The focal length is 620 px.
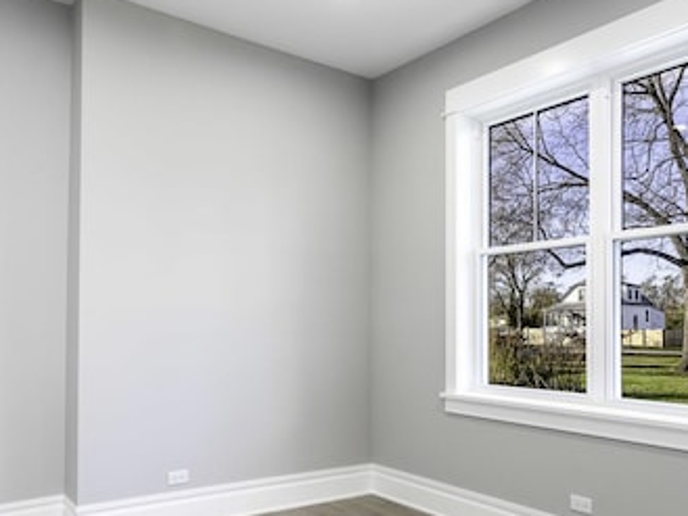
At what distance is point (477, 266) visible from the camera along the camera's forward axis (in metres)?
3.83

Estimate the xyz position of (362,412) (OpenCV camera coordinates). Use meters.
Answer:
(0.14, 1.10, 4.29)

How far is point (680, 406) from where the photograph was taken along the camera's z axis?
2730 mm

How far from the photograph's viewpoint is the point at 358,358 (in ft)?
14.2

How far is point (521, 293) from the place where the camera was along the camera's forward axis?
3592mm

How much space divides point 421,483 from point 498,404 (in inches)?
33.9

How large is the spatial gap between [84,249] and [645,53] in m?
2.92

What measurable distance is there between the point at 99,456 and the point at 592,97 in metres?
3.16

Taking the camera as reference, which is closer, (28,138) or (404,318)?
(28,138)

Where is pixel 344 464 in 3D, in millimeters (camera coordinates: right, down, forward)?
(2, 1429, 4146)

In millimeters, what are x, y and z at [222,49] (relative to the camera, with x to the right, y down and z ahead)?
(-720, -1228, 3952)

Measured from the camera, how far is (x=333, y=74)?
4440mm

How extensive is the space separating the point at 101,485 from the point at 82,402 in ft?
1.50

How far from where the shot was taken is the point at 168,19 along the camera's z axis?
376 centimetres

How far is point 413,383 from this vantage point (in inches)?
157

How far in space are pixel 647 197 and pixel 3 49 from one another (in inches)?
132

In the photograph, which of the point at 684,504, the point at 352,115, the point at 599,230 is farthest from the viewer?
the point at 352,115

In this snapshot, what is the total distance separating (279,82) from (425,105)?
3.10 ft

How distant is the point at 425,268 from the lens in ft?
13.1

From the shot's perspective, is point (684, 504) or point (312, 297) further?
point (312, 297)

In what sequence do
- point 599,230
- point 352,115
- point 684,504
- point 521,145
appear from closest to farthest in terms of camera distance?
point 684,504, point 599,230, point 521,145, point 352,115

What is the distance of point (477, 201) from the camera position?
12.8 ft

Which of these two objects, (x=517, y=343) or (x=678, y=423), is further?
(x=517, y=343)
